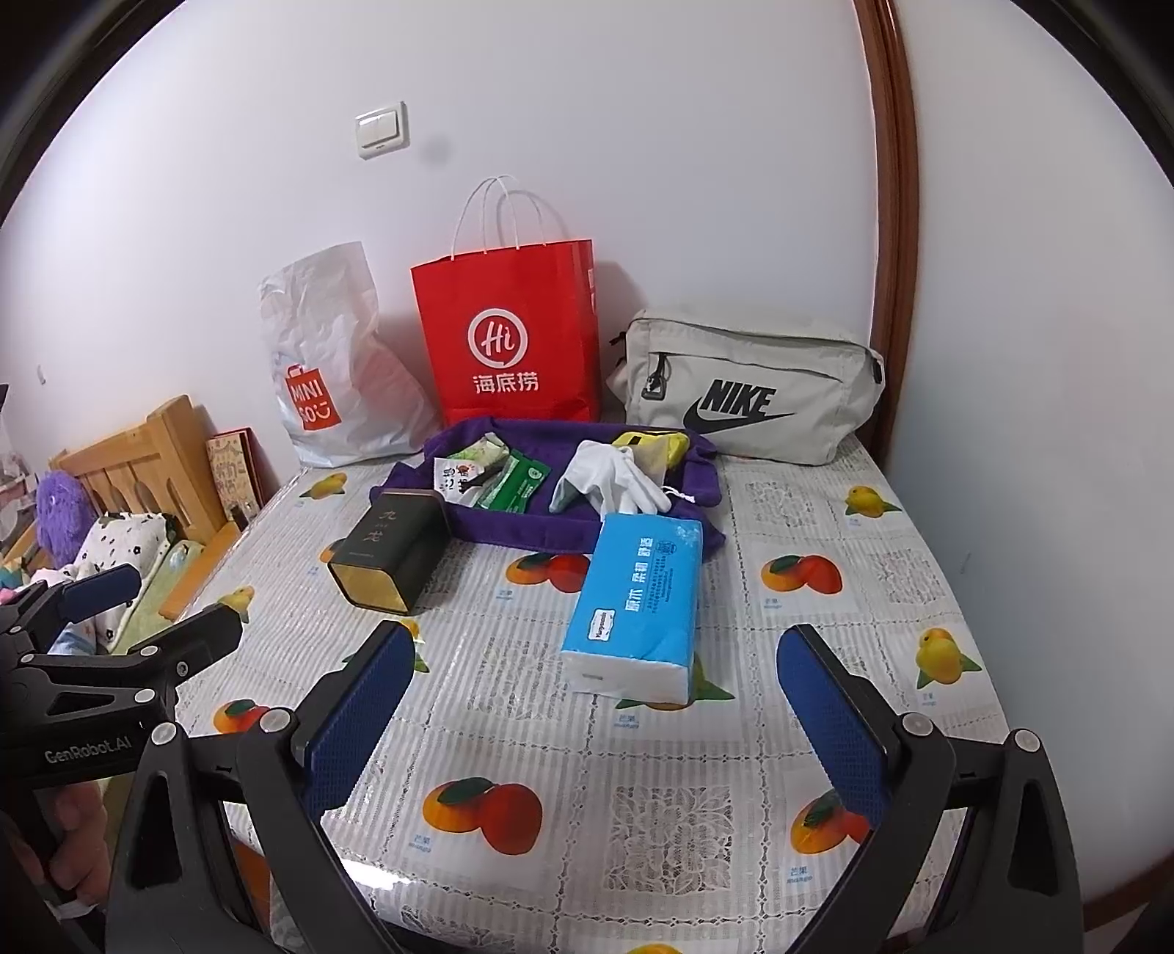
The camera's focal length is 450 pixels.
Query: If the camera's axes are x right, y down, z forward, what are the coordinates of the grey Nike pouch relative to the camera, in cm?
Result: (21.6, -14.3, 52.8)
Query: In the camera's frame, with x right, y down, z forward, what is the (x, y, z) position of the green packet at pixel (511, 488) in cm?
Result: (-9.9, -1.3, 51.9)
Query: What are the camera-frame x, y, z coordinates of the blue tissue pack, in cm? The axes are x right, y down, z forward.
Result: (2.3, 9.2, 29.7)
